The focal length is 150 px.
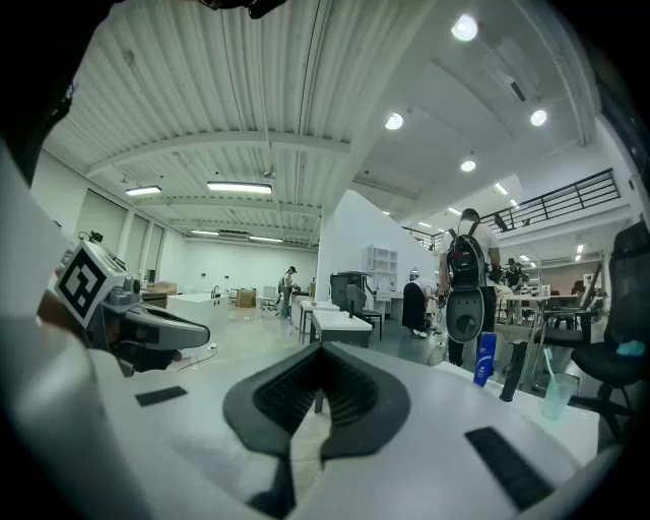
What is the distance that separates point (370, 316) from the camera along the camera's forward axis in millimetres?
2014

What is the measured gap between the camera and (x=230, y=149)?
5.266ft

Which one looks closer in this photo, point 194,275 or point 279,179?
point 279,179

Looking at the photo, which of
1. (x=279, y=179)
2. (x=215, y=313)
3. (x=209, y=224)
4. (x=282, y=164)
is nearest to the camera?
(x=282, y=164)

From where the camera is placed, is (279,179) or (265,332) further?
(265,332)

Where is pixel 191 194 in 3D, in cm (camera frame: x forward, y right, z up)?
(252.1, -288.8, 153.5)

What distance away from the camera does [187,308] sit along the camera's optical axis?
6.577 ft

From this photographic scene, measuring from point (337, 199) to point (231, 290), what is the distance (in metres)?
4.163

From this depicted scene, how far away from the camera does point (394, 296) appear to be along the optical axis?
3413 millimetres

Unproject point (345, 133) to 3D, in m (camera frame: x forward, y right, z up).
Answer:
(1.458, 0.238, 1.536)

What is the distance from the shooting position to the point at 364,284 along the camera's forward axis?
249.5 cm

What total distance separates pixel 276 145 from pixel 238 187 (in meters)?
0.964

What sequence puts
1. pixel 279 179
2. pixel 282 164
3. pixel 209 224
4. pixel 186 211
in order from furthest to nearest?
pixel 209 224 → pixel 186 211 → pixel 279 179 → pixel 282 164

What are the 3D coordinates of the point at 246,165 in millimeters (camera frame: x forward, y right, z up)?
(1957, -1209, 1540)

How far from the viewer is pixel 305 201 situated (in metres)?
3.055

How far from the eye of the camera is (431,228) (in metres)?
5.570

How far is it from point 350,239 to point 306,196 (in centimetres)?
138.2

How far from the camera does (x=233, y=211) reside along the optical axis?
3.496m

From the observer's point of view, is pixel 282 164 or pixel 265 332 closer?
pixel 282 164

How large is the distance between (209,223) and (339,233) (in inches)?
153.94

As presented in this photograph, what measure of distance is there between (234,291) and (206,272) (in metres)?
1.138

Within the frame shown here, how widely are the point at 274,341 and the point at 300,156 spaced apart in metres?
2.887

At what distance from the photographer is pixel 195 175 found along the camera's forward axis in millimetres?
1977
